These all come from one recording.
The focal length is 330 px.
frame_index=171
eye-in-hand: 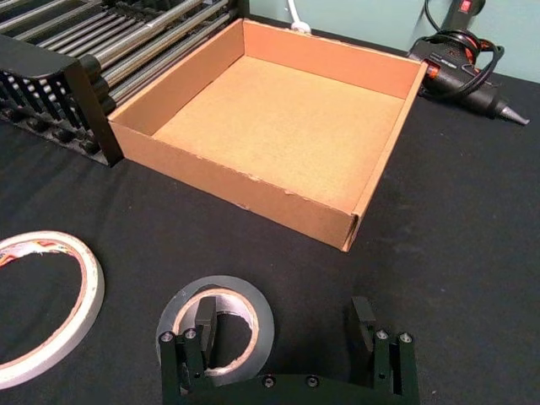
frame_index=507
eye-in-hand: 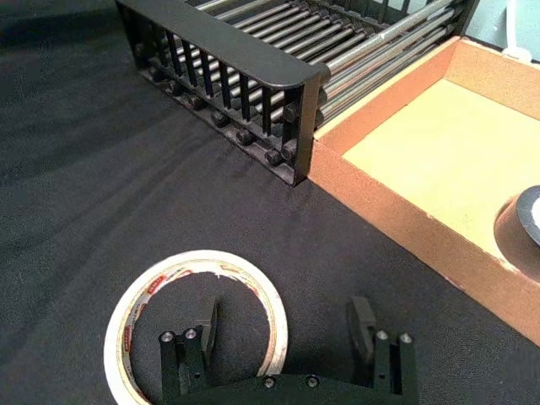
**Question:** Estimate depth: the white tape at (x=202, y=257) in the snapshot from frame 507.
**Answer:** I'd say 7.6 inches.

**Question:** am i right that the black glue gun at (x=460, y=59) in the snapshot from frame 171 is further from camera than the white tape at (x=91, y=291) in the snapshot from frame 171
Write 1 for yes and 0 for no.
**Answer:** 1

